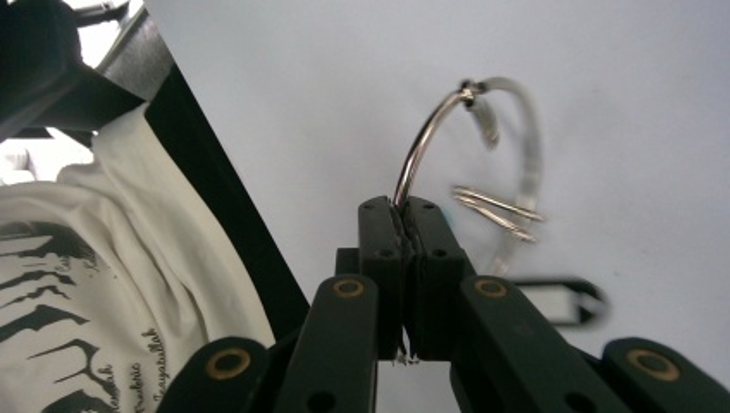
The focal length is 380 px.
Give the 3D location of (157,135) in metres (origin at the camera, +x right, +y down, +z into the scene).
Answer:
(-0.188, -0.065, 0.339)

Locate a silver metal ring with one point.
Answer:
(420, 136)

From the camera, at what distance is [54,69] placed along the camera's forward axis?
32.5 cm

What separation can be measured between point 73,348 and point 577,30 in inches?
15.27

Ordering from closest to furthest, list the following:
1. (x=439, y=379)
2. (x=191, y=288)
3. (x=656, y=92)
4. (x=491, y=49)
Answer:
(x=656, y=92) < (x=491, y=49) < (x=439, y=379) < (x=191, y=288)

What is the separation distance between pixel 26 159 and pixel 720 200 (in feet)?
6.17

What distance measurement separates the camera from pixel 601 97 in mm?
153

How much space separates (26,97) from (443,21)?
15.08 inches

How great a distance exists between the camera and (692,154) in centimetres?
14.2

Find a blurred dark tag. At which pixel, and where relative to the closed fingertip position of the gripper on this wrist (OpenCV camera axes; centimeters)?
(560,302), offset (7.6, 3.5, 4.9)

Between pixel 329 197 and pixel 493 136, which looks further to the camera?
pixel 329 197

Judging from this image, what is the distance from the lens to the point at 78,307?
0.984 ft

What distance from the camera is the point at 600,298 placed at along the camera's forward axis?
15.7cm

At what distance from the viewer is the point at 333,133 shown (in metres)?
0.20

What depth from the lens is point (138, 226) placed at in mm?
326

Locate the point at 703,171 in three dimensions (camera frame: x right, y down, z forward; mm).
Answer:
(129, -13, 141)

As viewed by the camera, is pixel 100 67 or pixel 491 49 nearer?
pixel 491 49

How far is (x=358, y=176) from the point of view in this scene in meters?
0.20

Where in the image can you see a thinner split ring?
[500,210]

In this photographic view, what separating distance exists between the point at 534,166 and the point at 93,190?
0.38 metres
